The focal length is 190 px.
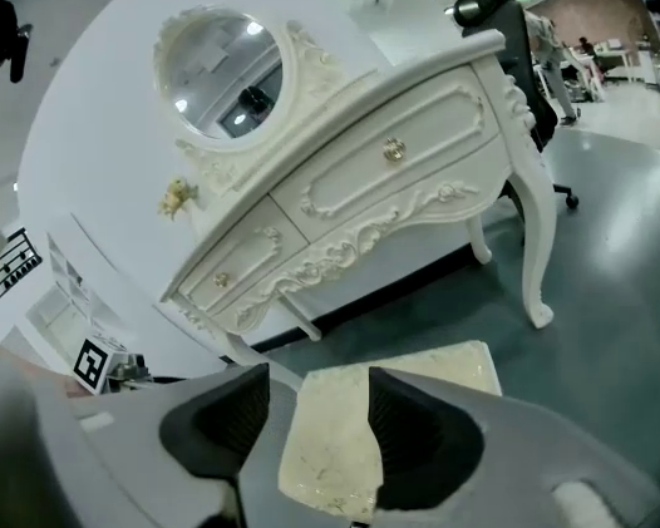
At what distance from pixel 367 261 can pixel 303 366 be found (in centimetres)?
68.5

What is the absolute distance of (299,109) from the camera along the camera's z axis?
0.518m

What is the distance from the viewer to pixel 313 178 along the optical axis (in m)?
0.292

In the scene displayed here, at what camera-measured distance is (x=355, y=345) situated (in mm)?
894

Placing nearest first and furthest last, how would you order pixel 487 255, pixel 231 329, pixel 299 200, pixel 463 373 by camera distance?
1. pixel 463 373
2. pixel 299 200
3. pixel 231 329
4. pixel 487 255

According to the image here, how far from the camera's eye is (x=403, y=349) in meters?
0.733

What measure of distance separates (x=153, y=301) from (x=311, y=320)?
122.1 cm

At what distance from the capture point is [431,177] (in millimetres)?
265

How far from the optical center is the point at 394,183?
28.3cm

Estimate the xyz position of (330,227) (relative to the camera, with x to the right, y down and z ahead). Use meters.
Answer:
(0.001, -0.066, 0.340)

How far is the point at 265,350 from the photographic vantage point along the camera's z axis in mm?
1264

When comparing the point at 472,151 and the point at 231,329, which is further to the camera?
the point at 231,329

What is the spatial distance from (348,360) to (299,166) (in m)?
0.855

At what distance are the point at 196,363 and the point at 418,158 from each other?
184.3cm

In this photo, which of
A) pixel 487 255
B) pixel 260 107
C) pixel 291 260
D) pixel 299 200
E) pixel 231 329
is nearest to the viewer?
pixel 299 200

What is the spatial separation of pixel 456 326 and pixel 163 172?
138.8 cm

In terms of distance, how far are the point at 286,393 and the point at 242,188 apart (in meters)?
0.981

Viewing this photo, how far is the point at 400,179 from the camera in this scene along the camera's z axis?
278 millimetres

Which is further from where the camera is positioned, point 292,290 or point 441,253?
point 441,253

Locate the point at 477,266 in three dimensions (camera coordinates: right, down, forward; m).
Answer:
(0.687, 0.003, 0.773)

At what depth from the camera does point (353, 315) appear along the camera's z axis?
3.365 ft

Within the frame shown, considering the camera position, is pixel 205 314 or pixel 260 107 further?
pixel 260 107

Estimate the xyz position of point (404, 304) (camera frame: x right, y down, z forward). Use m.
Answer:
(0.371, 0.195, 0.900)
